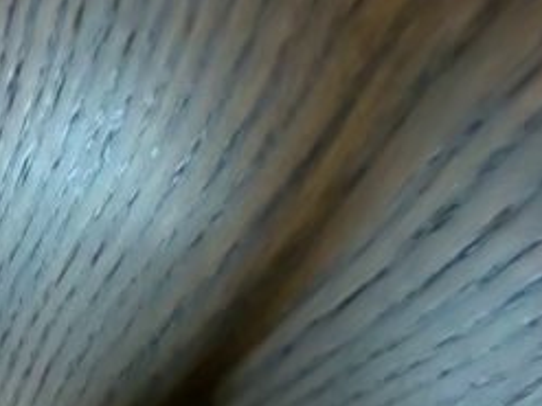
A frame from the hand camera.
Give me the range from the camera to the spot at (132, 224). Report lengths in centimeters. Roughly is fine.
7
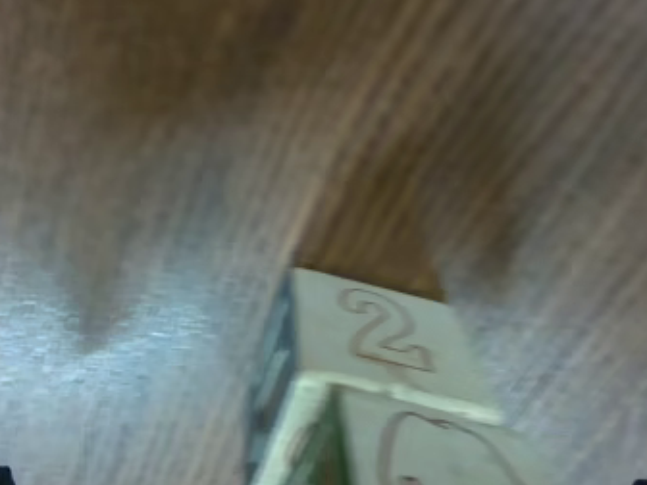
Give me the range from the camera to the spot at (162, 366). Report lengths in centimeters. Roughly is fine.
12
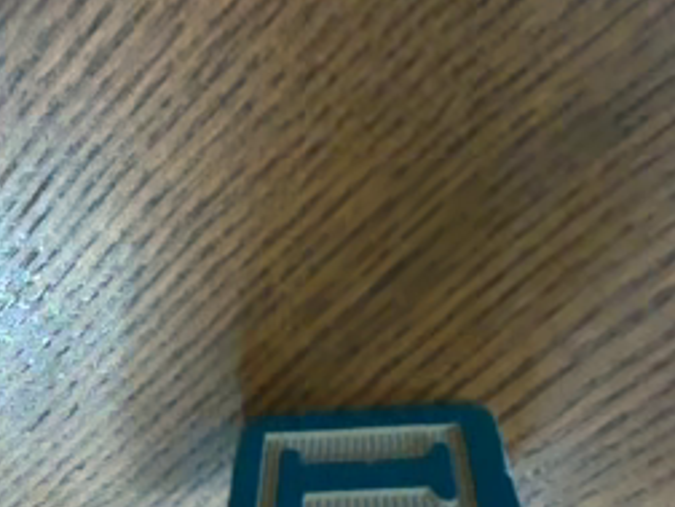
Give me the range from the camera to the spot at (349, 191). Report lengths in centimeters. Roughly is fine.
9
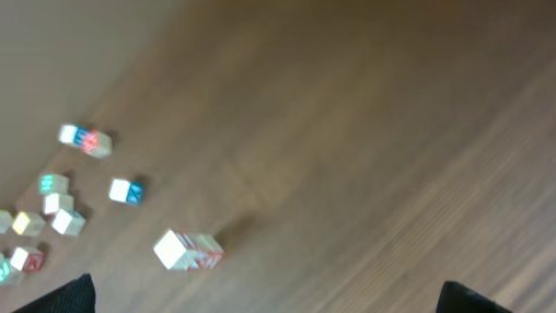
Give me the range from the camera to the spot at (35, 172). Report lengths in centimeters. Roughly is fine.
63
